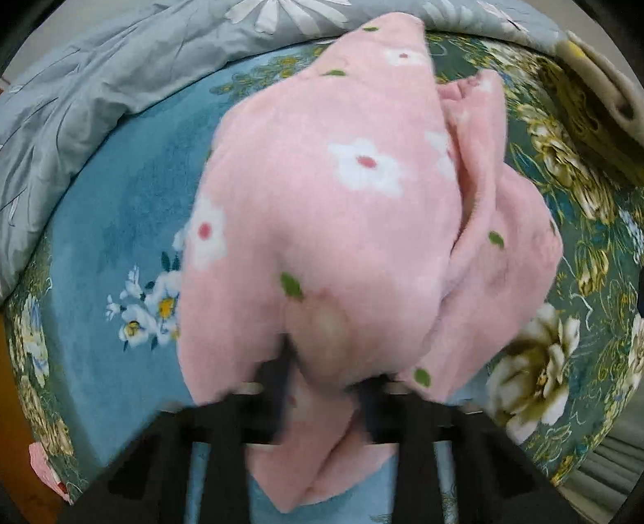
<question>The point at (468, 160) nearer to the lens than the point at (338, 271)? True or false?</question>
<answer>False.</answer>
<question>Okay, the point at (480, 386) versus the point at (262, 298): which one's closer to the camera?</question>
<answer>The point at (262, 298).</answer>
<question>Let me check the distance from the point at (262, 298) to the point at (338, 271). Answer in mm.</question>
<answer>36 millimeters.</answer>
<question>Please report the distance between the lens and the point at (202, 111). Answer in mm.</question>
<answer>259 millimeters.</answer>
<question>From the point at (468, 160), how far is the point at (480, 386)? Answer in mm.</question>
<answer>194 millimeters.</answer>
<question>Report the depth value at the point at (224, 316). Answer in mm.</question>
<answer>111 millimeters.</answer>
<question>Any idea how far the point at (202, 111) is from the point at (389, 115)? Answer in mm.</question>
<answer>265 millimeters.</answer>
